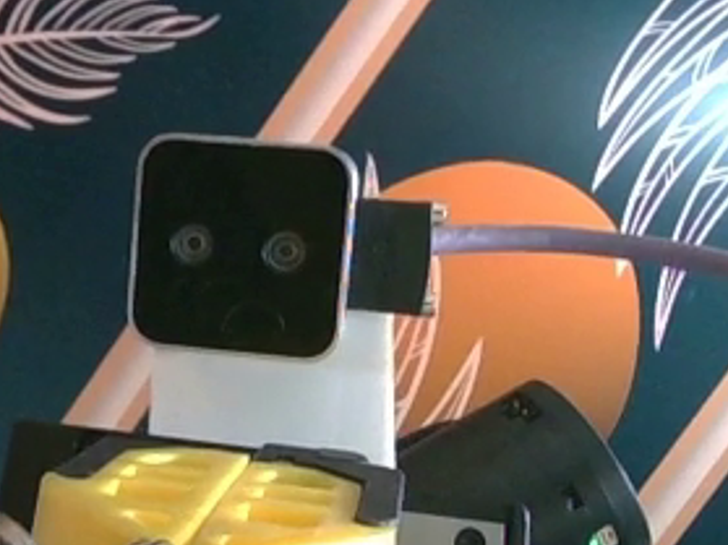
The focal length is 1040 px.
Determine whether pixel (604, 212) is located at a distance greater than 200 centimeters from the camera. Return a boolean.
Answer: false
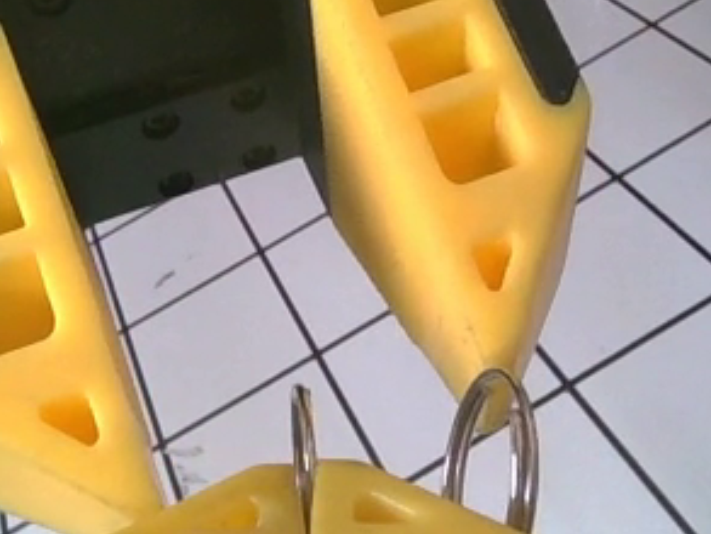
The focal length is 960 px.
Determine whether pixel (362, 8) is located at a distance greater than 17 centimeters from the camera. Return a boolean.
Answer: false
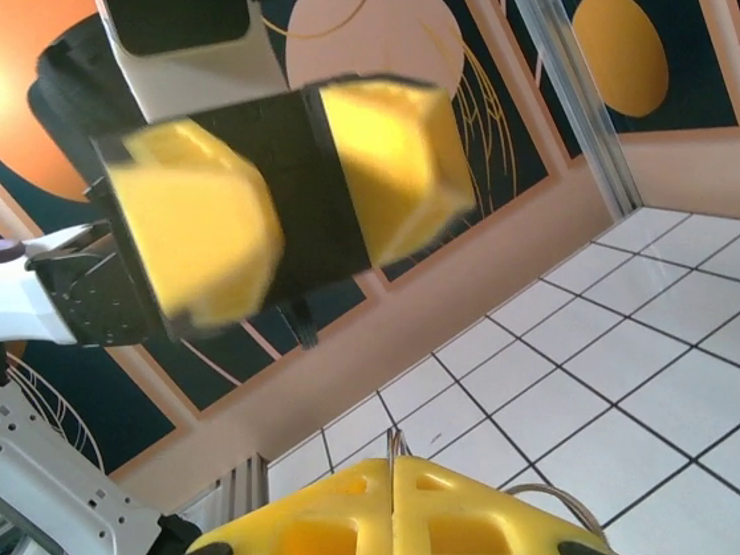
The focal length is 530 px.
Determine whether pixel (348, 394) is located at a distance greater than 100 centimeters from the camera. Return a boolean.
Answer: false
